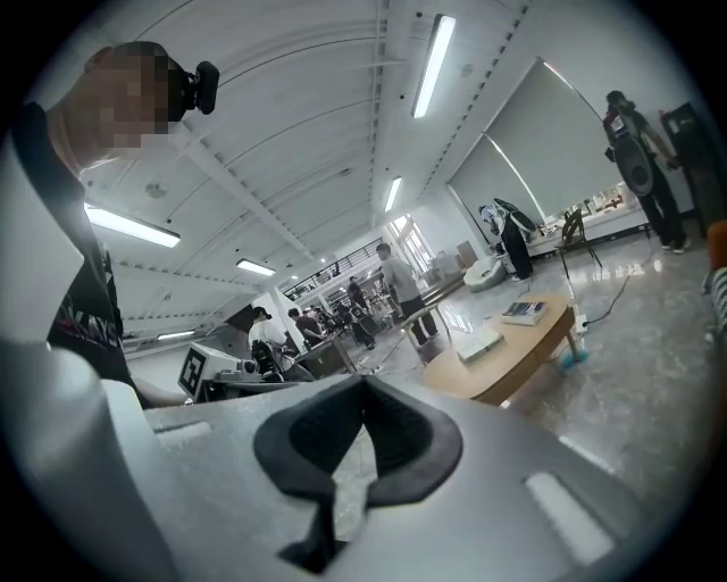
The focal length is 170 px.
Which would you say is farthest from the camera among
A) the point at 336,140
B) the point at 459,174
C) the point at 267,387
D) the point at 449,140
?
the point at 459,174

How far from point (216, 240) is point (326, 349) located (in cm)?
242.4

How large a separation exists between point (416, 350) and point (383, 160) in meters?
2.90

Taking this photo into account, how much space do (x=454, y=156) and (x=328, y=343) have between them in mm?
4612

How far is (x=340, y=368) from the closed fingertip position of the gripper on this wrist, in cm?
276.3

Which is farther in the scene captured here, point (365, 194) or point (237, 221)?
point (365, 194)

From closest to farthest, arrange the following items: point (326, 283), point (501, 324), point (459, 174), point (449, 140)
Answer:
point (501, 324) < point (449, 140) < point (459, 174) < point (326, 283)

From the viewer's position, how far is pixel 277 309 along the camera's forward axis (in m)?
4.61

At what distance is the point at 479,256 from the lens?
404.4cm

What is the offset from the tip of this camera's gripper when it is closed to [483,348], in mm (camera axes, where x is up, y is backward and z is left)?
(-266, -694, -647)

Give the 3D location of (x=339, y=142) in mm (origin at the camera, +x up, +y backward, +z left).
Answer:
(1905, -1799, 346)

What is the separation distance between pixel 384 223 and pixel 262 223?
11.033 feet

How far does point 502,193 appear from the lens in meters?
2.68

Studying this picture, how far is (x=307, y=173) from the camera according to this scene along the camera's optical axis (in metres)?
2.04

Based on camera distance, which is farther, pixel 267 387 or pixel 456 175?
pixel 456 175

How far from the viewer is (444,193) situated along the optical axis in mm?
4021

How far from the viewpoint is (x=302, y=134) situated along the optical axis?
1440 mm

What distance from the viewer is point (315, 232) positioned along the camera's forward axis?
373.8cm

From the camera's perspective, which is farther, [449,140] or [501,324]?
[449,140]

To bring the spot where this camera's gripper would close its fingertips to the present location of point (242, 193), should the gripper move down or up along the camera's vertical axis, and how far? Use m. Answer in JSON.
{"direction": "up", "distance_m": 1.189}

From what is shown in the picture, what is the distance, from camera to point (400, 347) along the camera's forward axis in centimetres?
289.2

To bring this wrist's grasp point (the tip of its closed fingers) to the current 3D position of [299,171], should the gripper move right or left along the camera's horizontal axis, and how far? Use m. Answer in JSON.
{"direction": "left", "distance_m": 0.881}

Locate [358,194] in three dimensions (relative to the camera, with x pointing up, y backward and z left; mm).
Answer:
(1933, -3221, 152)

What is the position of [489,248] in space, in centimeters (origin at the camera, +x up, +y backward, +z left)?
(107.7, -381.7, -319.0)

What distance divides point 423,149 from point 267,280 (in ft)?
16.52

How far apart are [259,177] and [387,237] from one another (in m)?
4.27

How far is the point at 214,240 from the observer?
6.712 ft
